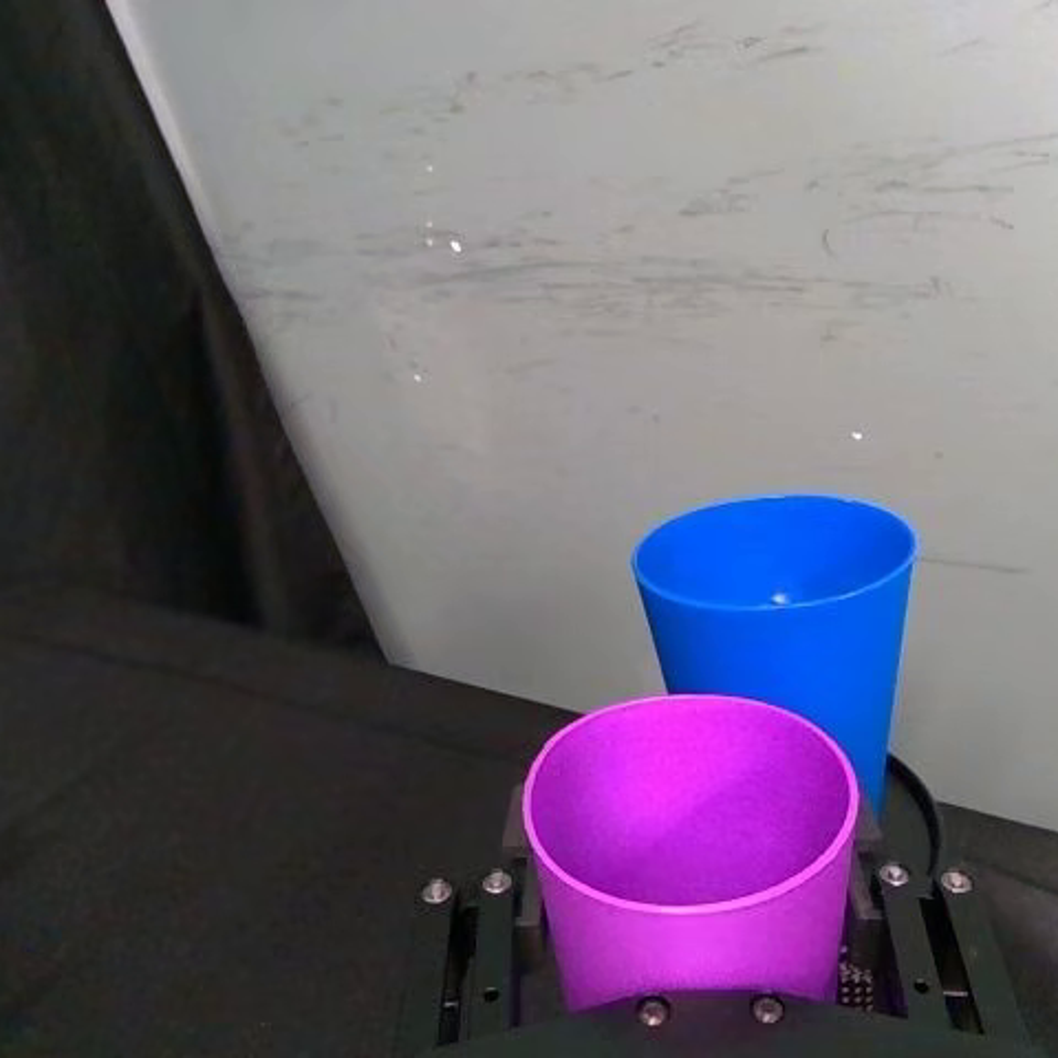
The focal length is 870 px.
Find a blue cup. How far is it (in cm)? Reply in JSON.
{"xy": [774, 618], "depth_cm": 18.0}
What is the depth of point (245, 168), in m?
0.774
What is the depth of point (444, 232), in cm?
69.1
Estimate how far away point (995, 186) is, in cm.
47.1
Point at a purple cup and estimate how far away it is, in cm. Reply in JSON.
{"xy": [691, 876], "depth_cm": 16.2}
